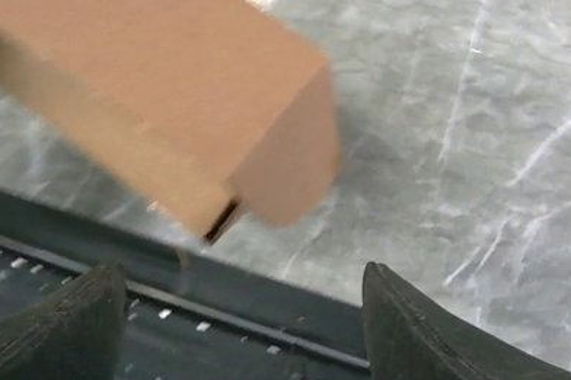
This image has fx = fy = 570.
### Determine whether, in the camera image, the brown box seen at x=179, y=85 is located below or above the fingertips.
above

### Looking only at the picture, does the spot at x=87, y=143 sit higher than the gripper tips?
yes

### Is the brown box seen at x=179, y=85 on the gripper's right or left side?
left

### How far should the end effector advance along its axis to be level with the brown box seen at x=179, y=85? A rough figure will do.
3 cm

